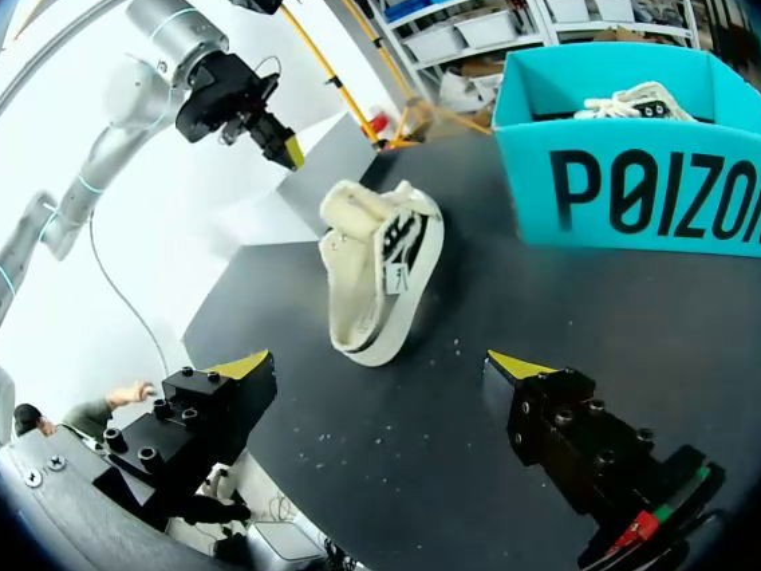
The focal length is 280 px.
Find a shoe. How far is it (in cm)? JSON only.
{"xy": [381, 251], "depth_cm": 29.2}
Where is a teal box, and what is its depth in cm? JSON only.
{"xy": [595, 186], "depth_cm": 19.8}
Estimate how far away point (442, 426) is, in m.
0.229
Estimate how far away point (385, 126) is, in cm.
220.4
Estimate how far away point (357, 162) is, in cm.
63.5
